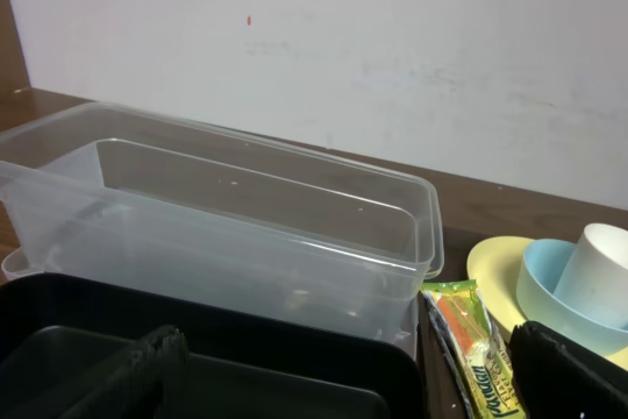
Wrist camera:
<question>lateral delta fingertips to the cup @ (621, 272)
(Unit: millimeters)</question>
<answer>Right by 212 mm</answer>
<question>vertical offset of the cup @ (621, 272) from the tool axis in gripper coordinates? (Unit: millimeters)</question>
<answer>Down by 98 mm</answer>
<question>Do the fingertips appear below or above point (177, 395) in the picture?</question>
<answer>Above</answer>
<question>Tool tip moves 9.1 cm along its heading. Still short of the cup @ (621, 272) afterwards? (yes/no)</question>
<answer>Yes</answer>
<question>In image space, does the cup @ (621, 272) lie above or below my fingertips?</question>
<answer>Above</answer>
